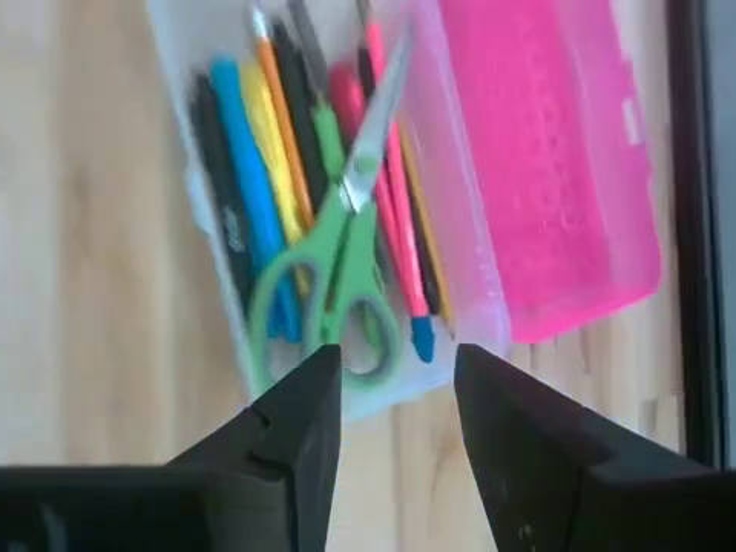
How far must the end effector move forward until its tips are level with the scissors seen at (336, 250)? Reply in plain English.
Roughly 12.5 cm.
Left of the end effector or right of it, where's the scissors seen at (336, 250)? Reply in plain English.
For the scissors seen at (336, 250), it's left.
